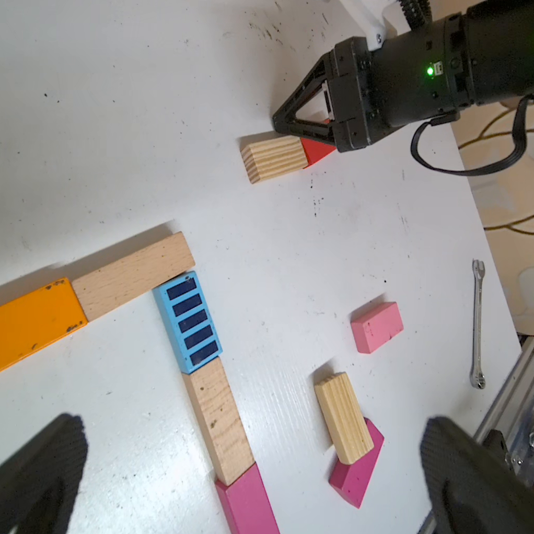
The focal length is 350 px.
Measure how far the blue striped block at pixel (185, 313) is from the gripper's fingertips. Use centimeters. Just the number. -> 14.5
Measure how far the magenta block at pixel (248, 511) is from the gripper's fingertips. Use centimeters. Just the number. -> 18.6
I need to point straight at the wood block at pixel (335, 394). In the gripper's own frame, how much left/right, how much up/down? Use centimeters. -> right: 6.7, down: 15.6
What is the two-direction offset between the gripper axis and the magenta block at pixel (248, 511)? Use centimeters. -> left: 0.5, down: 17.3
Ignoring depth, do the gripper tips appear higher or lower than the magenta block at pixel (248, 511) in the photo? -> higher
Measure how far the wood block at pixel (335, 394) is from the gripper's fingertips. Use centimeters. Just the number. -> 22.2
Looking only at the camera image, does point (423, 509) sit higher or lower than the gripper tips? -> lower
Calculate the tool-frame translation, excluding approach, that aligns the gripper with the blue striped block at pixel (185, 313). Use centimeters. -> left: 4.7, down: 6.0
